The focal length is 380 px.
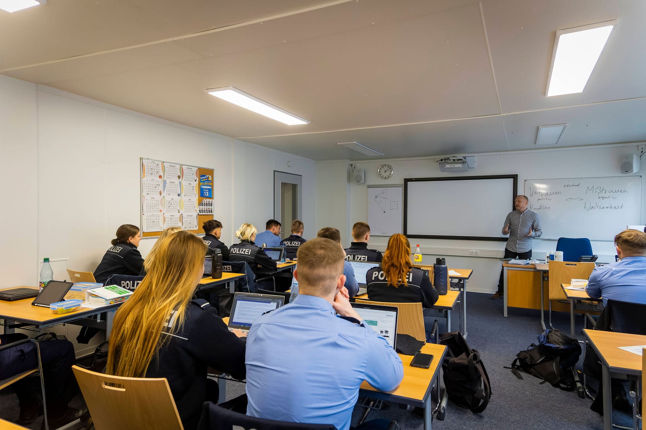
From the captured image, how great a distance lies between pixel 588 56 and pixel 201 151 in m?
4.47

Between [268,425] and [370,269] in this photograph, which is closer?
[268,425]

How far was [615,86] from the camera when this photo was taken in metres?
3.35

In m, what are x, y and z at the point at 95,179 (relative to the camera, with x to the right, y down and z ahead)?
(-2.37, -0.37, 3.91)

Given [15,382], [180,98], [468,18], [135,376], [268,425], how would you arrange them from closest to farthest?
[268,425]
[135,376]
[468,18]
[15,382]
[180,98]

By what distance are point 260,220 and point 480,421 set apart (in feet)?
15.2

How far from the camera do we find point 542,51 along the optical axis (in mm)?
2658

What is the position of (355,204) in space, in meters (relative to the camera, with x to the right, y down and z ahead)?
(0.71, -0.24, 8.29)

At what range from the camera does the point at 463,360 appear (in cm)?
283

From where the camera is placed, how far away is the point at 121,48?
2.63 meters

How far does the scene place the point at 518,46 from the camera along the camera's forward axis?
8.52 feet

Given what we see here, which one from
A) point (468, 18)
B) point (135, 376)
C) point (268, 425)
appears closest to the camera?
point (268, 425)

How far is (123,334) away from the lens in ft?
4.77

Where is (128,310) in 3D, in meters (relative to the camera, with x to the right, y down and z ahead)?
(-0.77, 0.38, 1.48)

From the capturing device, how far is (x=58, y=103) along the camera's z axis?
3.58m

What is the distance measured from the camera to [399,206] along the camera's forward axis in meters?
7.83

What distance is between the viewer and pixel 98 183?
3.95 metres

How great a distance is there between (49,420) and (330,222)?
6064 mm

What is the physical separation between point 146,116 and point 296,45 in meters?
2.69

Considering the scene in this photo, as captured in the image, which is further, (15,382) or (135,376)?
(15,382)

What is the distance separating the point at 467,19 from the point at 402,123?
2567 mm

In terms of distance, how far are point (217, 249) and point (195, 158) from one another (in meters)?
1.58

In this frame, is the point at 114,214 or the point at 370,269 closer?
the point at 370,269
